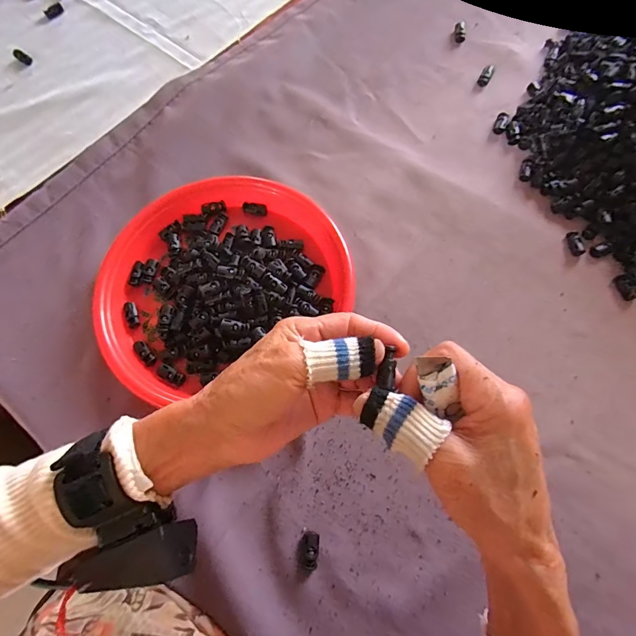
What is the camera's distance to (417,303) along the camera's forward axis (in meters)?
0.399

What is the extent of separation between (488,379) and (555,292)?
26.6cm

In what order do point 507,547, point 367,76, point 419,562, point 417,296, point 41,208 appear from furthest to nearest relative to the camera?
point 367,76 > point 41,208 > point 417,296 > point 419,562 > point 507,547

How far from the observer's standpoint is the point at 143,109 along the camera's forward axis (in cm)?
49.1

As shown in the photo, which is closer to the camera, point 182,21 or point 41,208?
point 41,208

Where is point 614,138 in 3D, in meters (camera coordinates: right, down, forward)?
(0.320, -0.194, 0.410)

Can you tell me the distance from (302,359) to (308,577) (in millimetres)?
225

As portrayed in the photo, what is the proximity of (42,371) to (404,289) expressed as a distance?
1.253 feet

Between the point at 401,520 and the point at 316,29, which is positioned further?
the point at 316,29

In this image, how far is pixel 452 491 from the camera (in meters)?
0.182

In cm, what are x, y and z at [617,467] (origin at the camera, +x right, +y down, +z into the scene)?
(26.8, 13.4, 33.9)

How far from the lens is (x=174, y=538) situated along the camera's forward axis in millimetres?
231

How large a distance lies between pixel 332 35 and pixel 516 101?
26.1 centimetres

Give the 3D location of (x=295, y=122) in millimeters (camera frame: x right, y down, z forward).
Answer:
(-29, -246, 478)

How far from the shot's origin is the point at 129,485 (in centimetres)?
21.7

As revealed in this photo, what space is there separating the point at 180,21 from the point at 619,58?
1.875 feet

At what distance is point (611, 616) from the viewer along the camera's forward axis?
0.992 ft

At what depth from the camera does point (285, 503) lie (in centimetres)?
33.5

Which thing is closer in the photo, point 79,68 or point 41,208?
point 41,208

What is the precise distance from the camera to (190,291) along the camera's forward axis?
0.391m

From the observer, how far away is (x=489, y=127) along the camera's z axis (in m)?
0.472

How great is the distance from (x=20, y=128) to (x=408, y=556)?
2.213 ft

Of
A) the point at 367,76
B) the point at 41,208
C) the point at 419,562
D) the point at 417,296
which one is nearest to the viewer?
the point at 419,562
